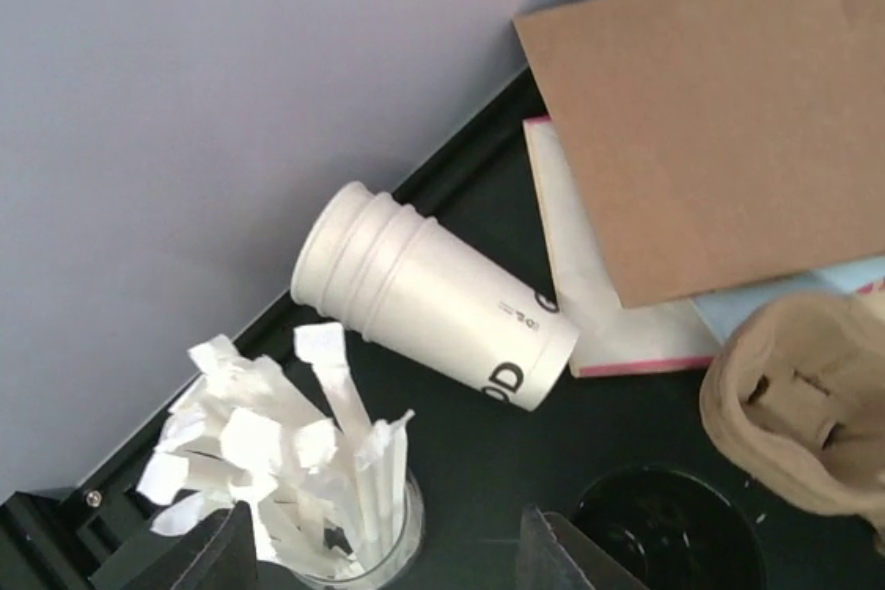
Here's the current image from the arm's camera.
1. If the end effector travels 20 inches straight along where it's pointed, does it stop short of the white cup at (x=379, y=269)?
no
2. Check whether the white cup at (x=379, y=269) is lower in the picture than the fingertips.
no
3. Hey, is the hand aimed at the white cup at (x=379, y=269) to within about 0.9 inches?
no
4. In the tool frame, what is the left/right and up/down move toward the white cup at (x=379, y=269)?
left 0.3 inches, then down 1.9 inches
